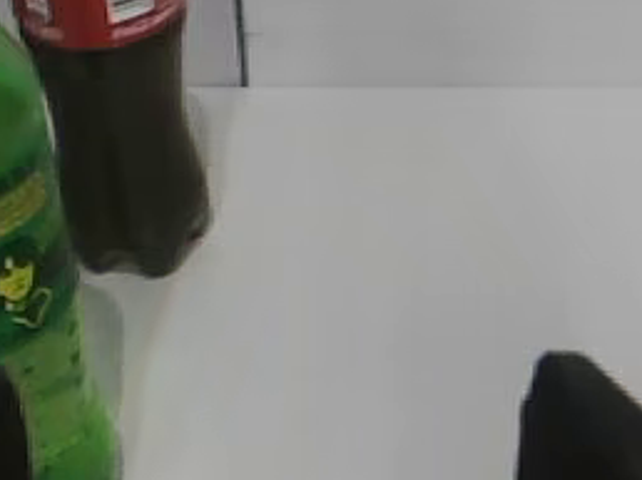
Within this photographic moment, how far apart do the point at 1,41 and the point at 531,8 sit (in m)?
0.32

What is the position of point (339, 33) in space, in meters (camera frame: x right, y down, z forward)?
(0.009, -0.100, 0.586)

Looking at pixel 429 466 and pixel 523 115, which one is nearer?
pixel 429 466

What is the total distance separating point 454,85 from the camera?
1.953 ft

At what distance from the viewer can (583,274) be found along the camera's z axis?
18.26 inches

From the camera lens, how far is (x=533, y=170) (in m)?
0.52

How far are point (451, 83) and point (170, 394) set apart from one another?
245mm

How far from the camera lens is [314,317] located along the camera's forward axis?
452mm

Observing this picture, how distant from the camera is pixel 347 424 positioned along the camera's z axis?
411 millimetres

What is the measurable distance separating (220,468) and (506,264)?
0.467 ft

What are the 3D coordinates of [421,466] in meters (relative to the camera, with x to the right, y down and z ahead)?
(0.032, 0.073, 0.397)

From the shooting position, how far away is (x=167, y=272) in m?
0.48

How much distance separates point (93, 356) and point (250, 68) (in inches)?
8.33

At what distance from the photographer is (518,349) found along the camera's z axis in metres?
0.43

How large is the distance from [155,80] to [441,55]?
183 millimetres

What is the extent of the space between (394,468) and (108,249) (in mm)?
149

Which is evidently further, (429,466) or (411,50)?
(411,50)

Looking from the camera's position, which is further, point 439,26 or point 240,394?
point 439,26

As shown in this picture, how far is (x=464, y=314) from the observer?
44.9cm

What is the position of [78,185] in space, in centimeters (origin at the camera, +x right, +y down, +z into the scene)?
(-9.3, -2.1, 46.6)

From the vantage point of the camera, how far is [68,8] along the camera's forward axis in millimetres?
423
